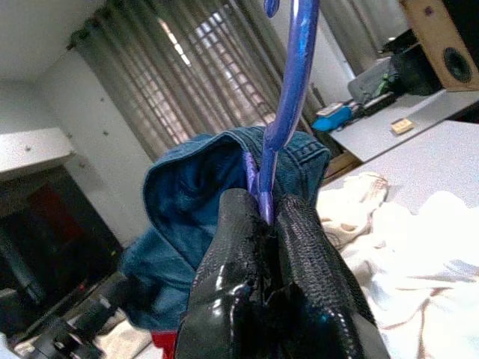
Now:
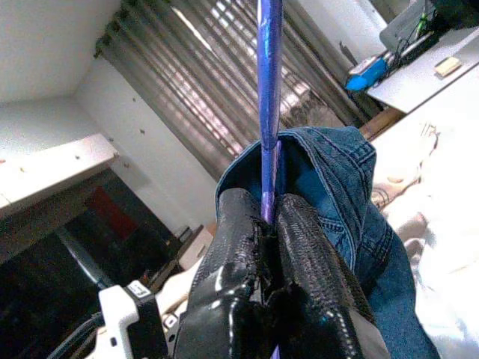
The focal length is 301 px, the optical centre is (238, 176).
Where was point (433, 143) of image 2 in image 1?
[384, 195]
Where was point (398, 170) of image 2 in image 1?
[350, 218]
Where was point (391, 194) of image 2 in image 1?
[342, 241]
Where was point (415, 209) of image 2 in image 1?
[364, 258]
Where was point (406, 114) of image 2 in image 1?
[362, 162]
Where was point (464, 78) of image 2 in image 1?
[414, 140]
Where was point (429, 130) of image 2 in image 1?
[381, 183]
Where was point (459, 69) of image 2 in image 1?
[411, 130]
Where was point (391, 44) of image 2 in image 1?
[356, 95]
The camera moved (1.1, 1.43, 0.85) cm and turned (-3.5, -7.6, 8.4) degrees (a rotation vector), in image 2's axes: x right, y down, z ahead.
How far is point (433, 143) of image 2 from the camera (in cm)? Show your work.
Same point in image 1: (384, 195)
Lens distortion: small
With the camera's turn undone = (384, 195) rotated by (3.5, 7.6, -8.4) degrees = (437, 151)
Parallax in y = 151 - 143 = 8 px, too small to triangulate
Estimated depth ≈ 51.3 cm
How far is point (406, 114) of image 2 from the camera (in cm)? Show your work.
Same point in image 1: (362, 162)
Lens distortion: small
With the camera's turn undone = (362, 162) rotated by (3.5, 7.6, -8.4) degrees = (408, 120)
Parallax in y = 120 - 114 = 6 px, too small to triangulate
Estimated depth ≈ 76.0 cm
